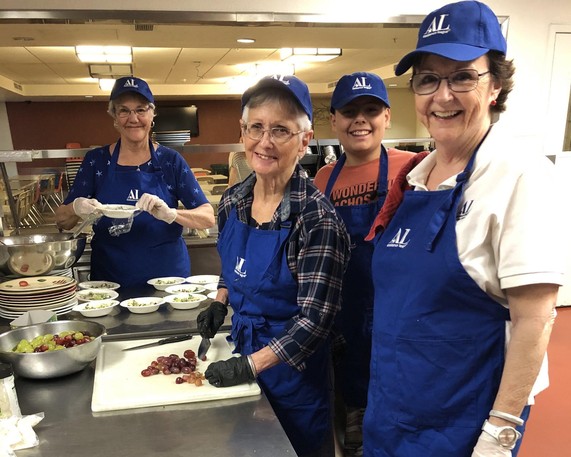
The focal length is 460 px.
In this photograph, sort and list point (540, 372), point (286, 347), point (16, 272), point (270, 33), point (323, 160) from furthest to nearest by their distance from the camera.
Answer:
point (270, 33), point (323, 160), point (16, 272), point (286, 347), point (540, 372)

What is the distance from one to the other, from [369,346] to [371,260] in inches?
17.3

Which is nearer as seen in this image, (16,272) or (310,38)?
(16,272)

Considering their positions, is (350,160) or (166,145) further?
(166,145)

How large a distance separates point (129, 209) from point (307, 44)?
16.5 feet

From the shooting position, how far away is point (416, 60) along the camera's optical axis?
120cm

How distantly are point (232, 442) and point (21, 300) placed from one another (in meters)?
1.20

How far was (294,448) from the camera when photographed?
4.91ft

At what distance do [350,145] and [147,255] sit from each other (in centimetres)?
125

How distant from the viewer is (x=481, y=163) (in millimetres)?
1082

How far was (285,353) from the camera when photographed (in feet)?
4.35

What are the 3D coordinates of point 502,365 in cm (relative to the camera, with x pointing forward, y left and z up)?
(107, -51, -32)

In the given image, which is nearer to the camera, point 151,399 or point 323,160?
point 151,399

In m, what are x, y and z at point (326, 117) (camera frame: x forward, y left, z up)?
(14.92, -1.34, 3.61)

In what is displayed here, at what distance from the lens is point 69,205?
2.52 metres

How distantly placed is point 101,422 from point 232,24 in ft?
8.10

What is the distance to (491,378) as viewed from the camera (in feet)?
3.54

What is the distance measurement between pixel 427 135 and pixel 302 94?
13873mm

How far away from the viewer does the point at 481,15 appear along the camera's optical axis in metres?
1.09

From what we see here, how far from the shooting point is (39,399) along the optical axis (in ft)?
4.24

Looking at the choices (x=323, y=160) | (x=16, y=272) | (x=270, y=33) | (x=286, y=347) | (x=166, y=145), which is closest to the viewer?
(x=286, y=347)

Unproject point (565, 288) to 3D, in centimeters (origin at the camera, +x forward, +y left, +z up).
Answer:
(439, -268, -57)

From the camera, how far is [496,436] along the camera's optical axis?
39.9 inches
